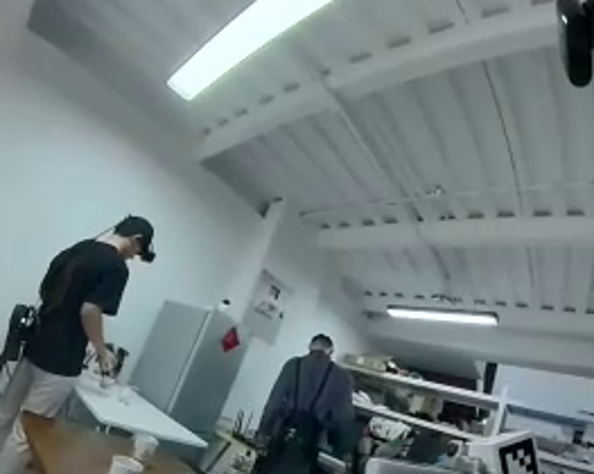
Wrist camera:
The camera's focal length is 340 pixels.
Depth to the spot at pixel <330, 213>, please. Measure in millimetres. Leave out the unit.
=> 3353
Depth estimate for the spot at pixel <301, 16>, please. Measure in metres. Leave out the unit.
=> 1.351
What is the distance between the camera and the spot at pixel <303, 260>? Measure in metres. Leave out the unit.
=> 3.471
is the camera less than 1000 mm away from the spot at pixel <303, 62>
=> No.
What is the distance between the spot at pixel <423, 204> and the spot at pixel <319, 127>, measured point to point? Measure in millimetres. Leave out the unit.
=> 1035
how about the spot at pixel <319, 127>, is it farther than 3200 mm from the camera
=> No.
